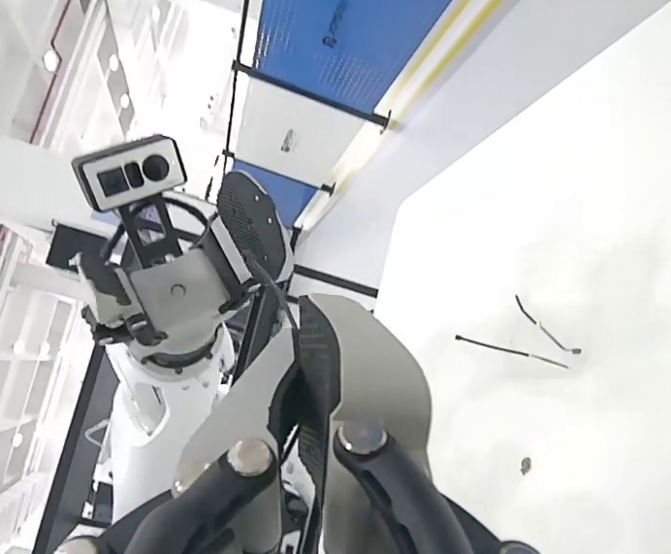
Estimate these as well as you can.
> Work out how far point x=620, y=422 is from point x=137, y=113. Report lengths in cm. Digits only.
674.4
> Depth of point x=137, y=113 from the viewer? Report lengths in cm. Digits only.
602.3
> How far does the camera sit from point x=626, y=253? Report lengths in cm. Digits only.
32.0
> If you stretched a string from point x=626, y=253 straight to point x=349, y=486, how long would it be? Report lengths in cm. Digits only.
30.9
